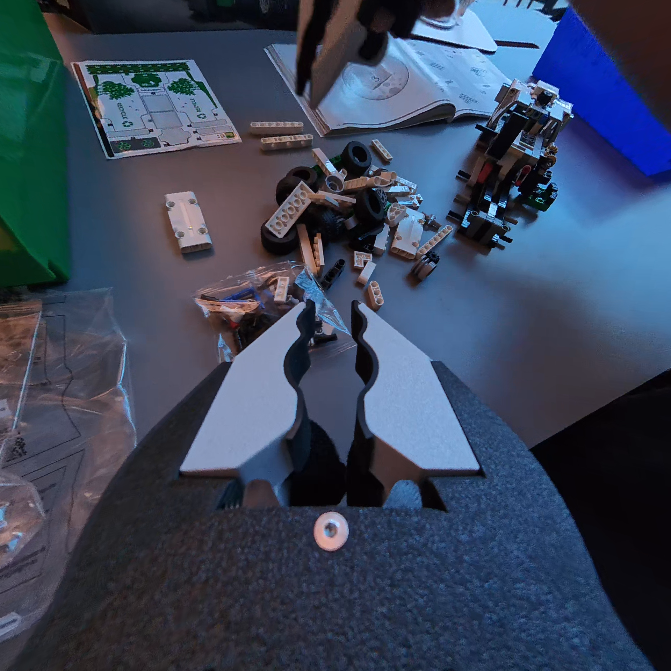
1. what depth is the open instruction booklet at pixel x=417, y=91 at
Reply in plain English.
That's 0.350 m.
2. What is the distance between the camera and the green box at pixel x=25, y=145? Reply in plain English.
Around 0.169 m.
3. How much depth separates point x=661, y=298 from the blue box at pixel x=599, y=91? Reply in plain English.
0.116 m behind.
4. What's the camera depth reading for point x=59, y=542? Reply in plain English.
About 0.136 m from the camera.
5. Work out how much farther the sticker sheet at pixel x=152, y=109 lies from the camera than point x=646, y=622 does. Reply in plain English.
Roughly 0.112 m.
